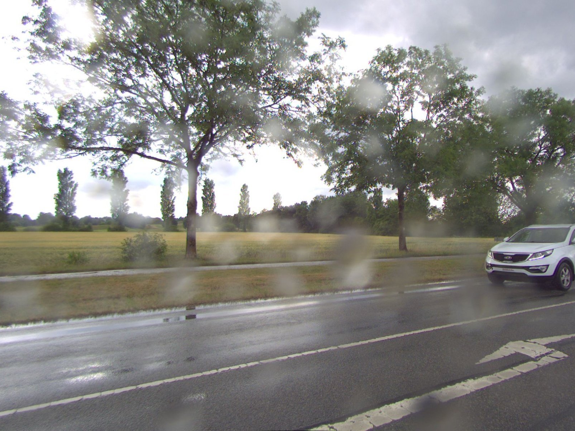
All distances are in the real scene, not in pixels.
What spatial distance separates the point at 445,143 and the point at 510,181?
16.4 metres

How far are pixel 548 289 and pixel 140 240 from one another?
1505cm

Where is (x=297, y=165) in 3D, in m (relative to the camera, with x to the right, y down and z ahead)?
(0.45, -2.12, 15.44)

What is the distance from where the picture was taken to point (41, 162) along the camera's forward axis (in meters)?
14.6

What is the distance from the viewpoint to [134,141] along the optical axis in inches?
670

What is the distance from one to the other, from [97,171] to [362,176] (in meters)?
13.4

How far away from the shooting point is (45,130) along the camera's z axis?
1224cm

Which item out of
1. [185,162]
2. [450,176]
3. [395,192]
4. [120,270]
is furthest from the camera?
[395,192]

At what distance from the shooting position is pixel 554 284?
28.5 ft

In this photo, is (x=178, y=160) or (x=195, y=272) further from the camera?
(x=178, y=160)

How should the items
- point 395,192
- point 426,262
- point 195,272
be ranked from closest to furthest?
point 195,272, point 426,262, point 395,192

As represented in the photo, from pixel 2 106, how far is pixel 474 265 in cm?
1785

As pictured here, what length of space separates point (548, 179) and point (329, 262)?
91.9 ft

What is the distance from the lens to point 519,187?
27.6m

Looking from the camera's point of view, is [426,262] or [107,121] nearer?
[107,121]

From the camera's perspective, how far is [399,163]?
18219 millimetres

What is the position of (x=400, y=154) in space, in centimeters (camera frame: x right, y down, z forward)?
(533, -274, 1647)

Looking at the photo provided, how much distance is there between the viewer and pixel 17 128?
12471mm

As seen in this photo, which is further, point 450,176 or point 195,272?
point 450,176

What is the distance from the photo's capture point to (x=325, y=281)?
9889mm

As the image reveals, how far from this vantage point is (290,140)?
40.1ft

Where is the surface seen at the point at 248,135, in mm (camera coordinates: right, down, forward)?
(-1260, -2491, 11500)

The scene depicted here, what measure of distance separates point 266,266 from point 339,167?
499 inches
